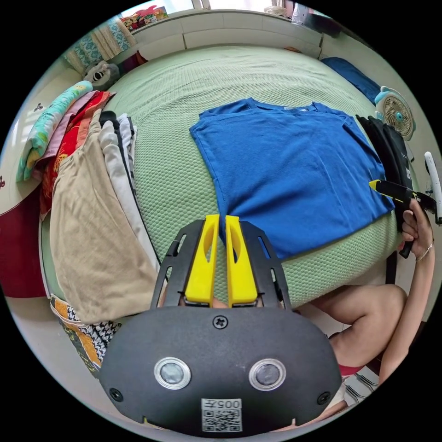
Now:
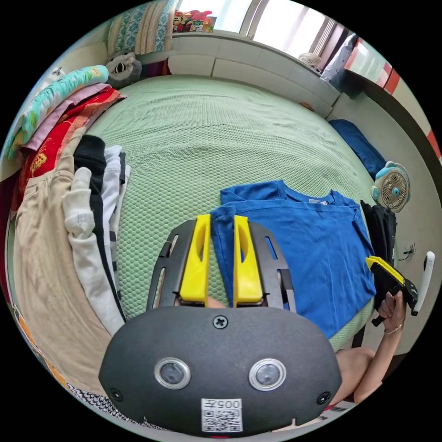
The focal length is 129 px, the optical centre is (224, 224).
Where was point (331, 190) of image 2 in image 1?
[313, 102]
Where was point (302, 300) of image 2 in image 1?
[290, 181]
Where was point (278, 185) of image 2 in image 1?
[247, 101]
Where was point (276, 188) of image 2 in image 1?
[245, 102]
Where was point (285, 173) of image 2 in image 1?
[257, 95]
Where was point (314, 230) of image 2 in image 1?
[292, 128]
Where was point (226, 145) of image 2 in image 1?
[202, 90]
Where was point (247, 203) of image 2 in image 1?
[220, 116]
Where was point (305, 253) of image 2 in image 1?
[284, 143]
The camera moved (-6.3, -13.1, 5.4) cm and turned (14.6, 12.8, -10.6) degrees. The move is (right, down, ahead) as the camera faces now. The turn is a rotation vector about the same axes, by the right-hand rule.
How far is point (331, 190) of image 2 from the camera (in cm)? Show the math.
In image 1: (313, 102)
Lens distortion: too large to triangulate
Depth by eye ≈ 28.7 cm
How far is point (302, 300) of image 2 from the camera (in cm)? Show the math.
In image 1: (290, 181)
Lens distortion: too large to triangulate
Depth by eye ≈ 17.5 cm
